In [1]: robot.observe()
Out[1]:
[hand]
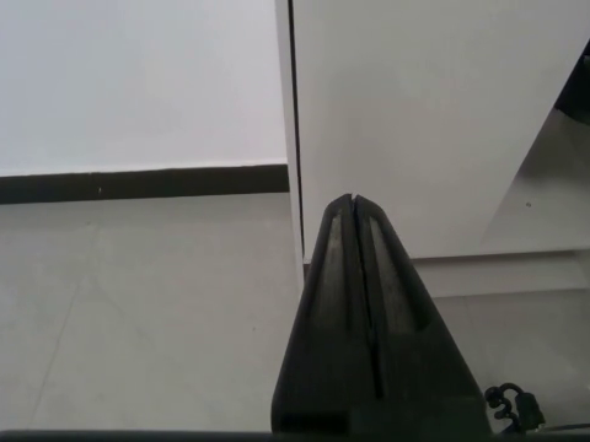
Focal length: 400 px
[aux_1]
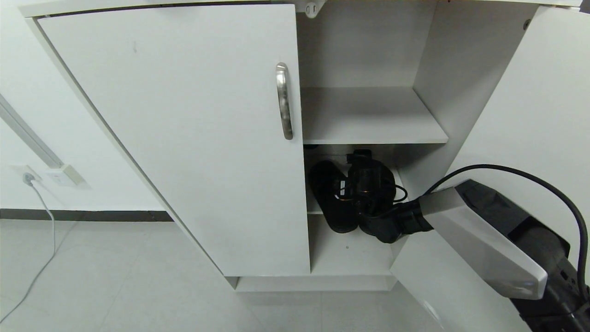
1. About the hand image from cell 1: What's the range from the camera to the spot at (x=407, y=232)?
43.4 cm.
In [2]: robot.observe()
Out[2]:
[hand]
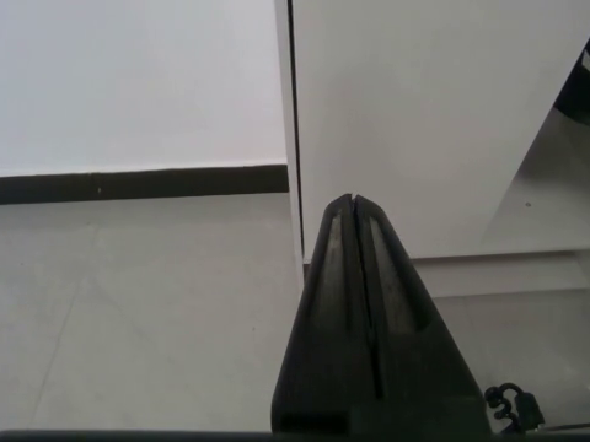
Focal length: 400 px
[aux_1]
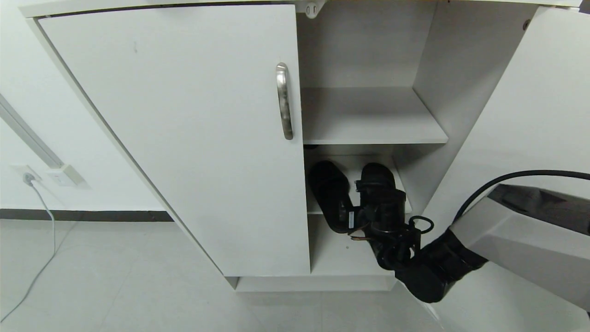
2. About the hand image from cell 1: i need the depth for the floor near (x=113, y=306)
57.4 cm.
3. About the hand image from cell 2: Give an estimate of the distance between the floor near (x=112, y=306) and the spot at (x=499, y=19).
57.1 cm.
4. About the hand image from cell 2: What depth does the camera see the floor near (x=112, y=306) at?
57.4 cm.
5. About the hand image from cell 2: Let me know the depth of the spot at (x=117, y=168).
64.3 cm.
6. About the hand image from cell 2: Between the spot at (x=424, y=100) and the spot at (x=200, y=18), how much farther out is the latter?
17.5 cm.
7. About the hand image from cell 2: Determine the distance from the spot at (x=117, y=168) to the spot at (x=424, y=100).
51.0 cm.
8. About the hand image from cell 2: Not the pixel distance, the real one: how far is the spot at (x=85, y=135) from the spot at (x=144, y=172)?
9.6 cm.
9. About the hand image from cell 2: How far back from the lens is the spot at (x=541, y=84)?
30.0 cm.
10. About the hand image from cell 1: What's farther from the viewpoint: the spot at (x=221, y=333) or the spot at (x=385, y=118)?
The spot at (x=221, y=333).
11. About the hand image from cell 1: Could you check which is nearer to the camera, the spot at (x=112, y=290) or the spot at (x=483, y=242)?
The spot at (x=483, y=242).
